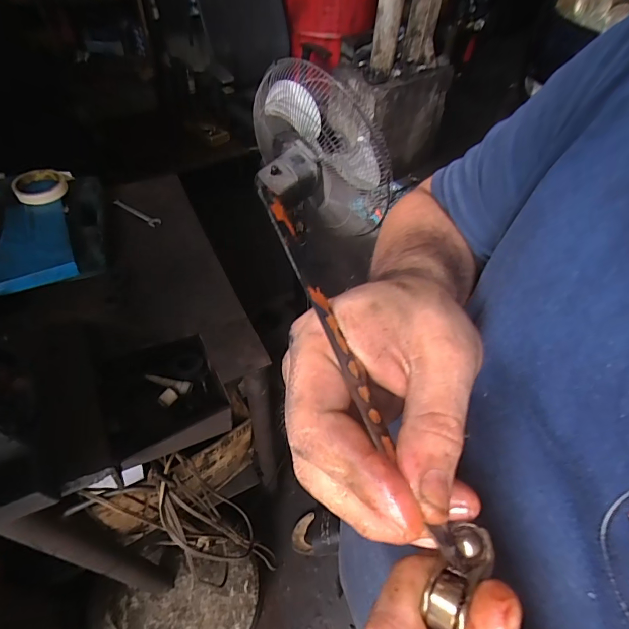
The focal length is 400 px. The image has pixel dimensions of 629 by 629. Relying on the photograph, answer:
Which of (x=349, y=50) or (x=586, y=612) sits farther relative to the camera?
(x=349, y=50)

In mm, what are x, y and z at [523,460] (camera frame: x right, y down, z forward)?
(119, 83, 228)

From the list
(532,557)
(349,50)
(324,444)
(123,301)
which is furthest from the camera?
(349,50)

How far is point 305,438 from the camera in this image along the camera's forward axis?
0.13m

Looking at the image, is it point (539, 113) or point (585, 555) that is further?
point (539, 113)

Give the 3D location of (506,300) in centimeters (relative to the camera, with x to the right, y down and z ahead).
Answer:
(11.7, -0.8, 24.4)

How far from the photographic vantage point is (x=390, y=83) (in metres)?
1.96

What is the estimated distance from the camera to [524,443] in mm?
231

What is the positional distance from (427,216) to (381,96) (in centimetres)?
188.3

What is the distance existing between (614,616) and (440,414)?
5.40 inches

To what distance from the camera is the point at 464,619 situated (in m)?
0.12

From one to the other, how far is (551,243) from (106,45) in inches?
106.91

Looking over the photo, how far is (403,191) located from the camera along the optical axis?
235.5cm

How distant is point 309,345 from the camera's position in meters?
0.15

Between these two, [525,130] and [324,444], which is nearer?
[324,444]

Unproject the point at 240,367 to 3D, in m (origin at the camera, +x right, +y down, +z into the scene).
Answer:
(-0.121, 0.086, 0.657)

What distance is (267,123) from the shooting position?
110.1 centimetres

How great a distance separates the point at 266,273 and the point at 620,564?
1.88 meters

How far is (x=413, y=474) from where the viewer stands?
129mm

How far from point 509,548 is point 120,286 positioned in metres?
0.75

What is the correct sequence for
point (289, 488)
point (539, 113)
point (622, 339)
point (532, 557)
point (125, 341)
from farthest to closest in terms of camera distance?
1. point (289, 488)
2. point (125, 341)
3. point (539, 113)
4. point (532, 557)
5. point (622, 339)

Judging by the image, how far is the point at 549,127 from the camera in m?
0.24

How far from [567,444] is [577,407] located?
1.9 centimetres
